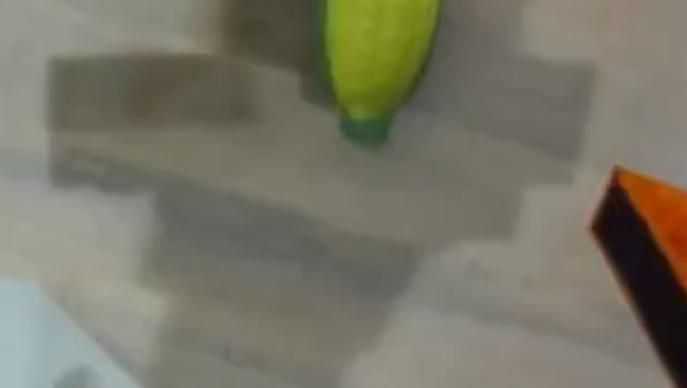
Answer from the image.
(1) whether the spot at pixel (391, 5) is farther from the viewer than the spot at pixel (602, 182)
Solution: No
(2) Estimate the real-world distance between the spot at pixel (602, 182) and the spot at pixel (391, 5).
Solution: About 11.5 centimetres, straight-line.
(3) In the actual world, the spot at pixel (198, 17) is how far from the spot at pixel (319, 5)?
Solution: Estimated: 4.0 centimetres.
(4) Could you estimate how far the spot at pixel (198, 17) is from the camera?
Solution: 27.8 centimetres.
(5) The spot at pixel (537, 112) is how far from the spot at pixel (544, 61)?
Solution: I'd say 1.8 centimetres.
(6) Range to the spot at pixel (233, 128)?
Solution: About 29.1 centimetres.
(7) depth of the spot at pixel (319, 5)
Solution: The spot at pixel (319, 5) sits about 28.5 centimetres away.
